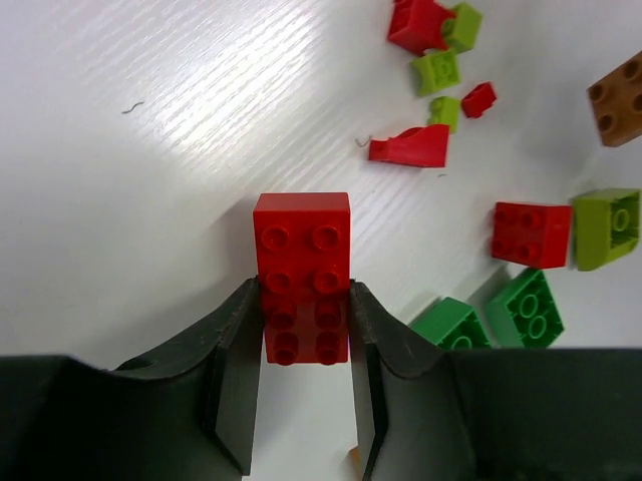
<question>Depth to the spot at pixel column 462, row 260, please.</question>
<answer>21.1 cm</answer>
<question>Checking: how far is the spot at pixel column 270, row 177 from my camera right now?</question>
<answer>16.0 cm</answer>
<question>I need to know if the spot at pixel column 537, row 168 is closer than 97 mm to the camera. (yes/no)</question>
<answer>No</answer>
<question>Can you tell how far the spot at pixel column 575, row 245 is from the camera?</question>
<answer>24.9 cm</answer>
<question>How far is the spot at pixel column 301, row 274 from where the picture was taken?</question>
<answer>13.5 cm</answer>
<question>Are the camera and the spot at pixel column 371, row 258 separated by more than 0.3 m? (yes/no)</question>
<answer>No</answer>
